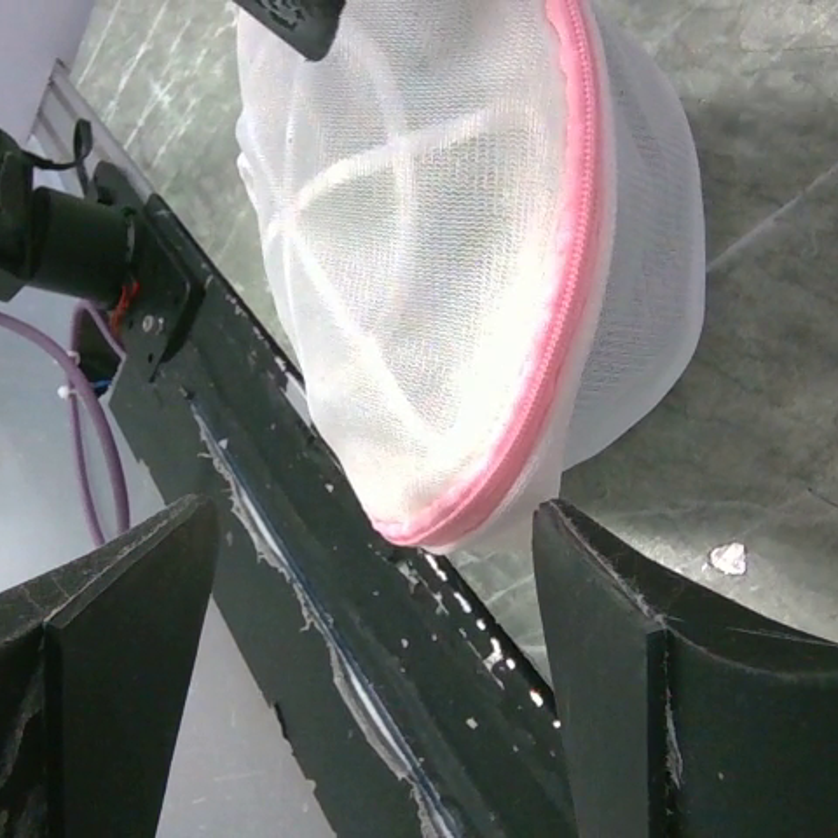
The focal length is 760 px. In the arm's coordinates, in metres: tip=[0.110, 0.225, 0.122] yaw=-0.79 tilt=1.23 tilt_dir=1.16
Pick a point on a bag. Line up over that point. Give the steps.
Bag: at (472, 262)
Spot straight below the gripper: (423, 513)
Offset right in the image ≈ 0.022 m
Offset up in the image ≈ 0.047 m
Image right, in the arm's axes = (cos(yaw), sin(yaw)) = (cos(-0.79), sin(-0.79)) = (0.704, -0.710)
Image up, in the arm's axes = (-sin(yaw), cos(yaw)) = (0.710, 0.704)
Move = offset right × image right + offset up × image up = 0.022 × (0.704, -0.710) + 0.047 × (0.710, 0.704) = (0.049, 0.017) m
New position = tip + move = (0.110, 0.225) + (0.049, 0.017) = (0.159, 0.242) m
Distance to move = √(0.049² + 0.017²) = 0.052 m
Lined up before moving (within 0.02 m)? 0.052 ≥ 0.02, so no
